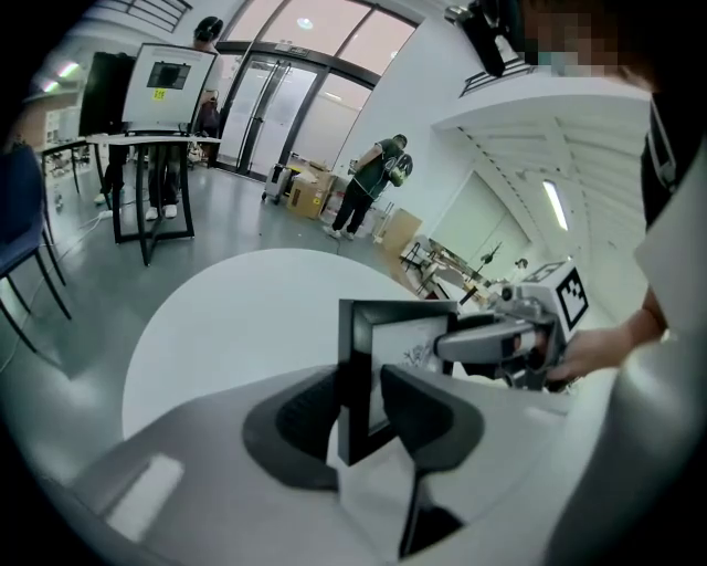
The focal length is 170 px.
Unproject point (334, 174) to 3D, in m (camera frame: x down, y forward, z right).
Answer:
(-1.766, 2.417, -0.404)

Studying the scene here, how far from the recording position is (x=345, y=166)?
8.390 feet

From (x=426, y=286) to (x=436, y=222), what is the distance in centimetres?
163.9

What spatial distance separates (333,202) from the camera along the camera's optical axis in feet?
8.345

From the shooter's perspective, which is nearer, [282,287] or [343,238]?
[282,287]

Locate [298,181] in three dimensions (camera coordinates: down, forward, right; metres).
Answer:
(-1.455, 2.116, -0.868)

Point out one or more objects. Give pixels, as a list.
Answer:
- board (154,132)

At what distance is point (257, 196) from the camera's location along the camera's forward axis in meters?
2.249

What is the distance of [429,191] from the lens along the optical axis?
3.056m

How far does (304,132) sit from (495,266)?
20.265 feet

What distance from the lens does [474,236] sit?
3808 millimetres

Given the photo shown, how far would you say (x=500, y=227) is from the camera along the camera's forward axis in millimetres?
3659

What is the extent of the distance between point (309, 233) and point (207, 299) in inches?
81.07

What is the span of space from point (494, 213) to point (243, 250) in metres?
5.205

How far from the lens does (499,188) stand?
9.726 ft

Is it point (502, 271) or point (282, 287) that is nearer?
point (282, 287)

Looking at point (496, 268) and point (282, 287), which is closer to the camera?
point (282, 287)

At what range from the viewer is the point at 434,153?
2578 millimetres
